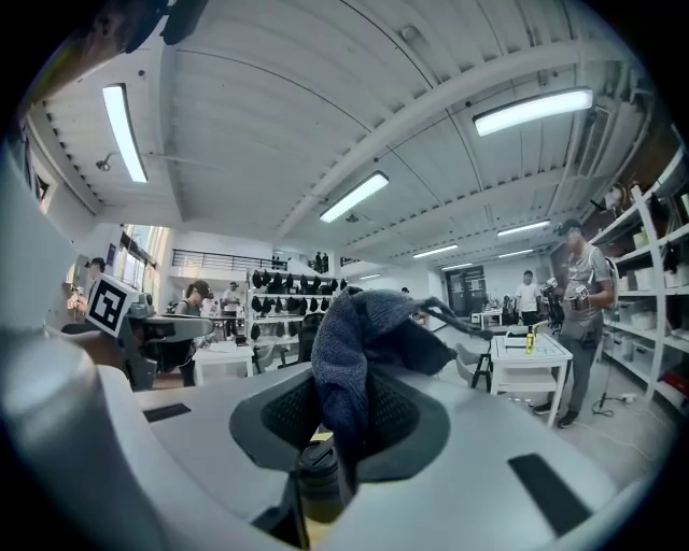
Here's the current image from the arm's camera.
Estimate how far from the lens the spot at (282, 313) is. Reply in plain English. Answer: The spot at (282, 313) appears at a camera distance of 277.6 cm.
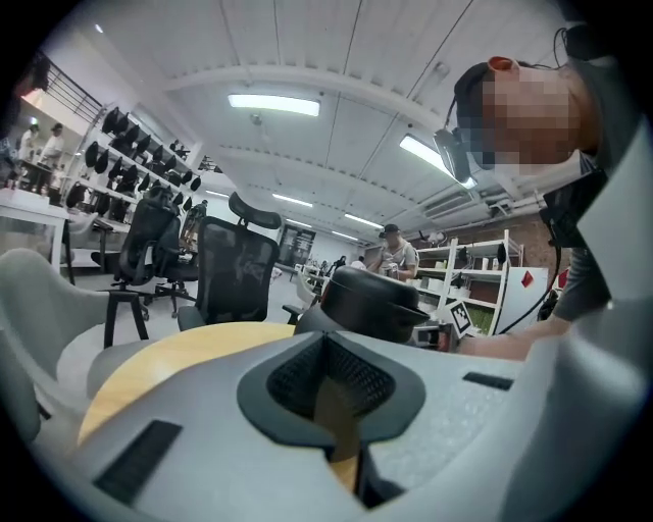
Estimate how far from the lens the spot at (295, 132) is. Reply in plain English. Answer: The spot at (295, 132) appears at a camera distance of 217.5 cm.
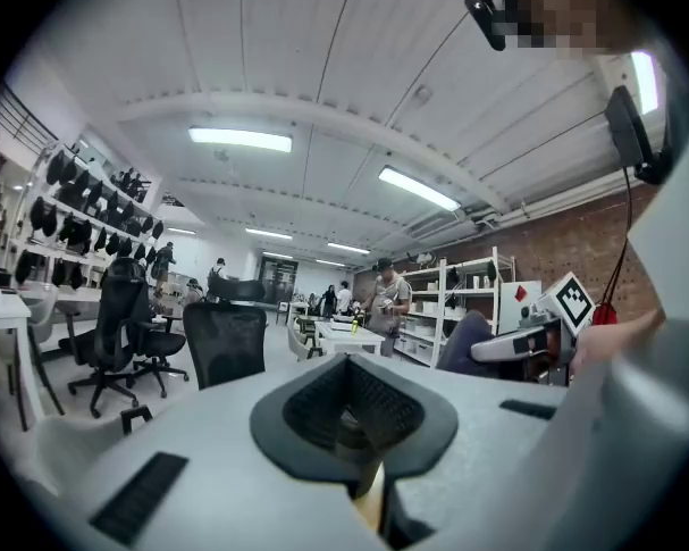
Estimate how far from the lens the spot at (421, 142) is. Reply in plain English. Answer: The spot at (421, 142) appears at a camera distance of 156.6 cm.
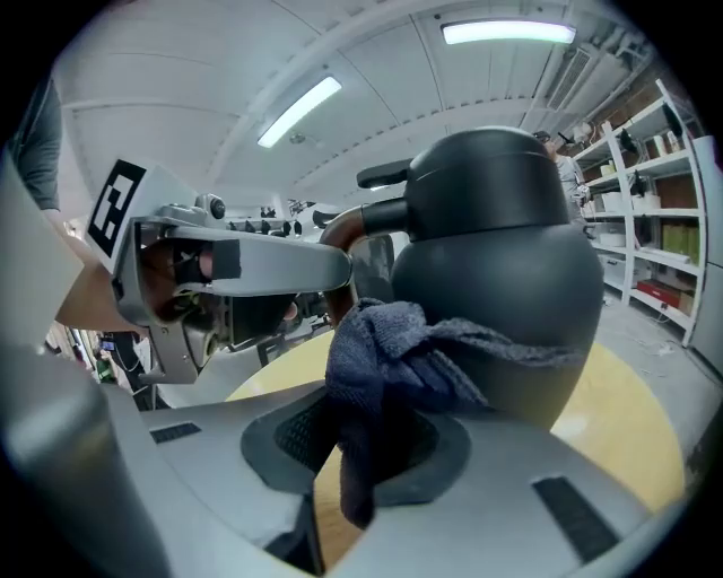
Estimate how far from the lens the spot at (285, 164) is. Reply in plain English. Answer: The spot at (285, 164) appears at a camera distance of 258.9 cm.
